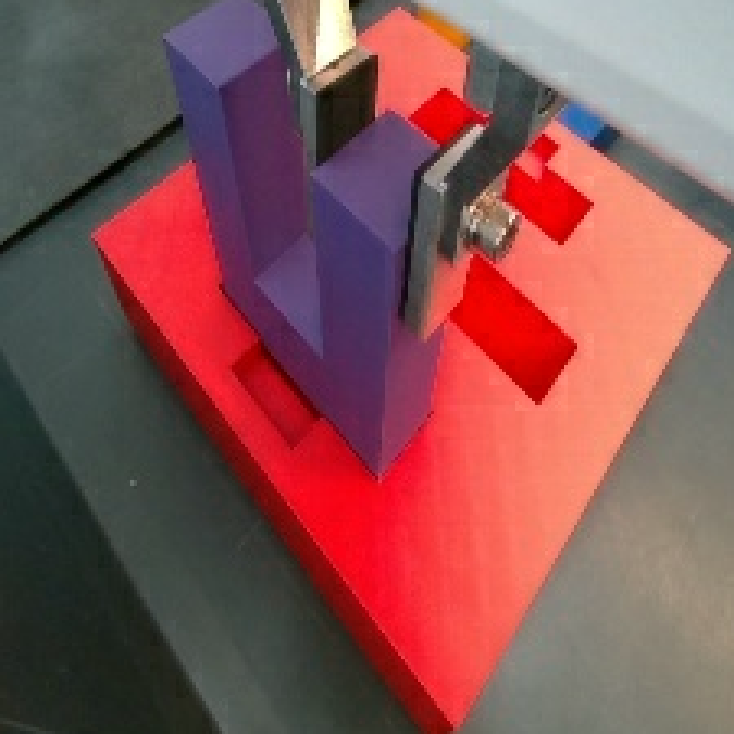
Can you tell how far the point at 432,285 is from the camera (cm)? Answer in JSON.
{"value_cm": 12.5}

Is the point at 47,517 or the point at 601,507 the nearer one? Answer in JSON.
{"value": "point at 47,517"}

From this vantage point, how far off is the point at 44,716 (cm)? Answer in JSON.
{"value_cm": 14.0}

Which is nearest the camera out of the point at 406,481 and the point at 30,689? Answer in JSON.
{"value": "point at 30,689"}

Give the 3D distance separating the point at 47,517 and the point at 44,716. In cm, please. Answer in JSON.
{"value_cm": 8.3}

